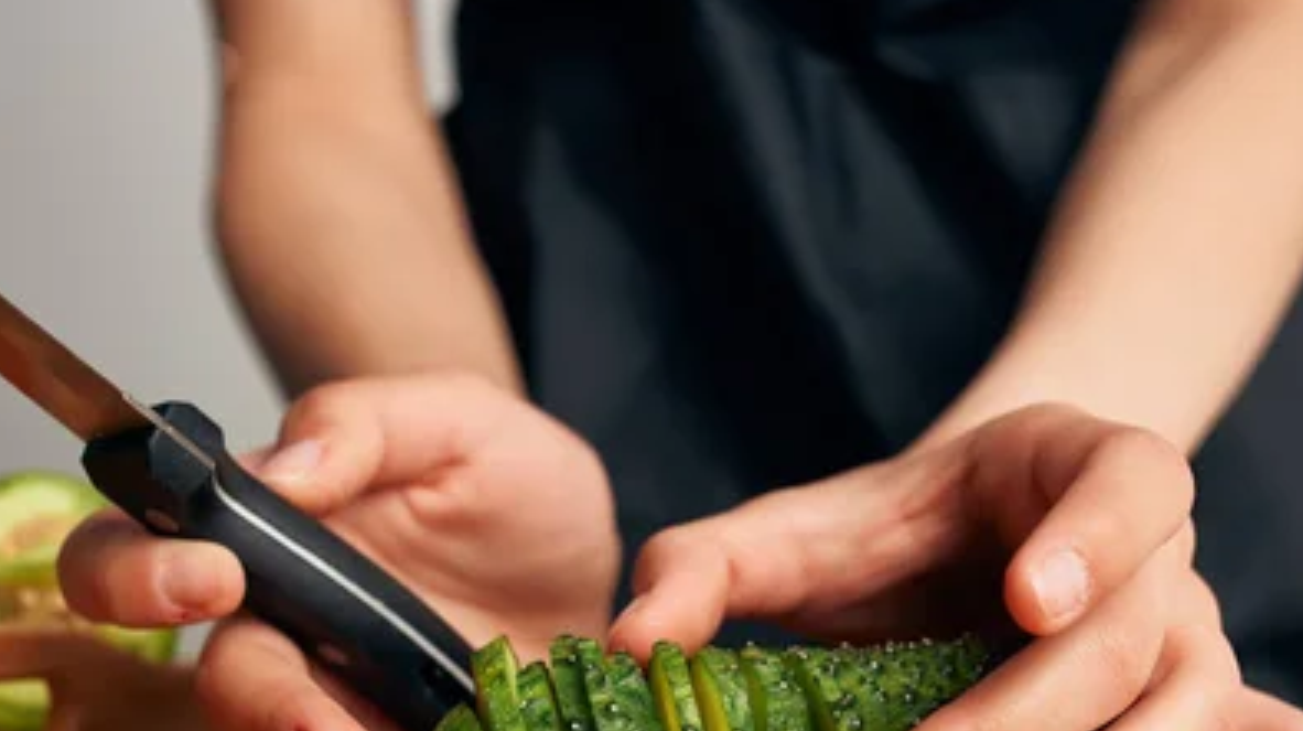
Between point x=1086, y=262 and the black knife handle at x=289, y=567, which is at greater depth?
That would be point x=1086, y=262.
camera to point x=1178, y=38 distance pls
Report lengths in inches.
Around 24.5 inches.
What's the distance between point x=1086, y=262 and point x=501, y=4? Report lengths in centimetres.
approx 18.5 centimetres
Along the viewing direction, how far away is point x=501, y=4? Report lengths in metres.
Roughly 0.681 metres.
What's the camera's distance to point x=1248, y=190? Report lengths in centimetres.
Looks like 59.2 centimetres.
